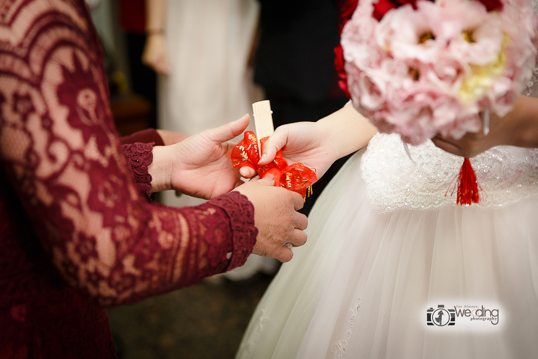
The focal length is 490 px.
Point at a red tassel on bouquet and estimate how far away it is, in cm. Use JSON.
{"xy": [467, 185], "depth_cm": 61.1}
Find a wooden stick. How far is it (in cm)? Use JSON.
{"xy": [262, 120], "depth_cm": 68.8}
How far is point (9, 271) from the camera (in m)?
0.532
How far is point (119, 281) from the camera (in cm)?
49.2
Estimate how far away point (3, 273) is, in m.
0.531
